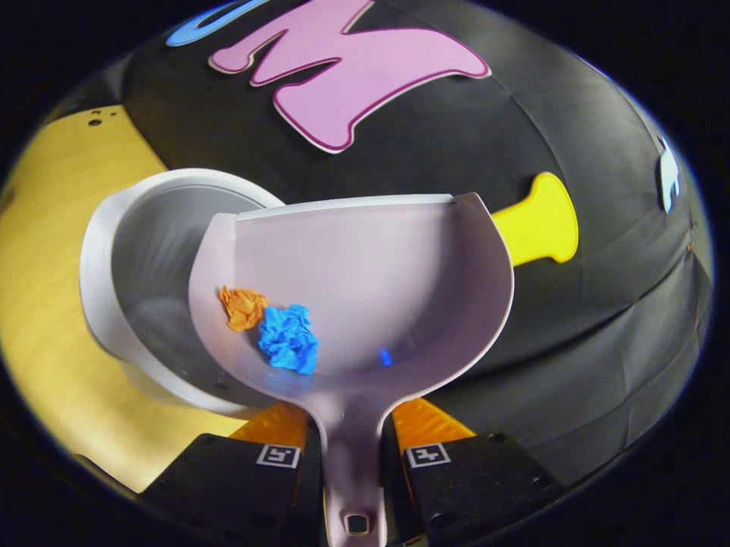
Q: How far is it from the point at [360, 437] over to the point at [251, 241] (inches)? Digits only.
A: 6.6
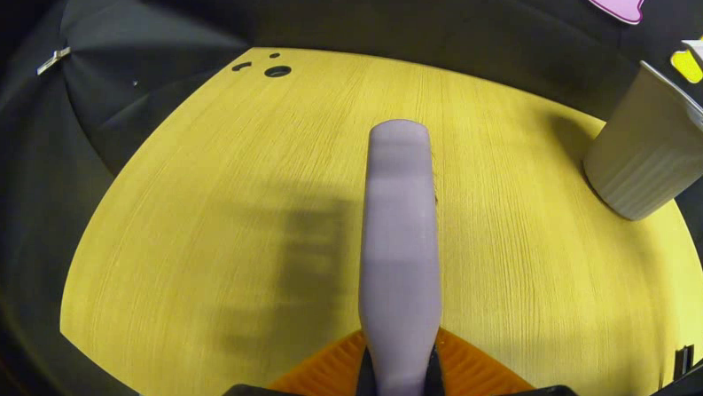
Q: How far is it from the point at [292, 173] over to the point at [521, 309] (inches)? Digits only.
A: 11.5
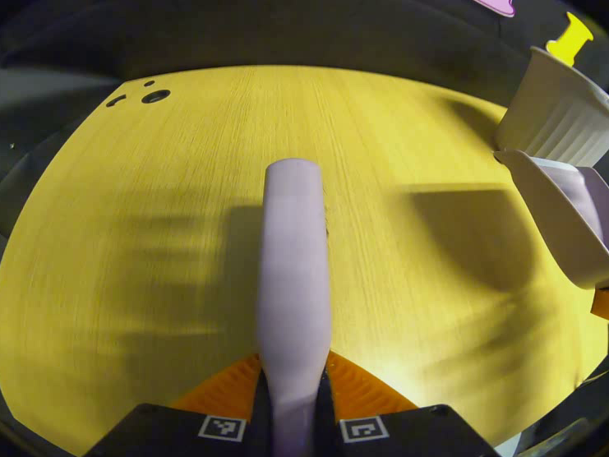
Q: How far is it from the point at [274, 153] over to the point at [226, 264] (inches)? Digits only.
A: 5.5
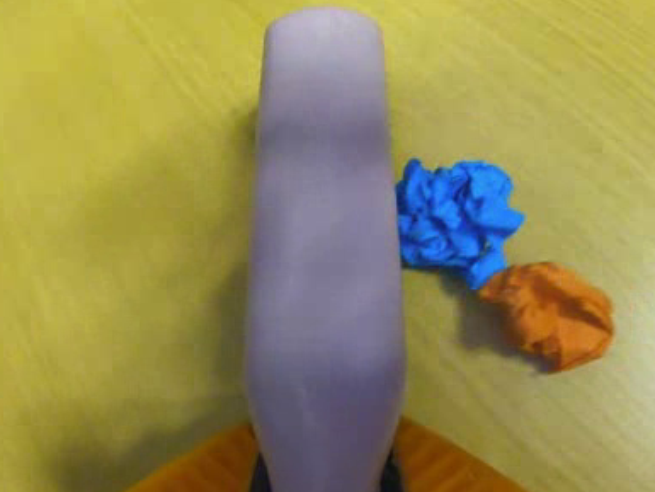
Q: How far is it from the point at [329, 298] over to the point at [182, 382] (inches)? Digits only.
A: 3.7
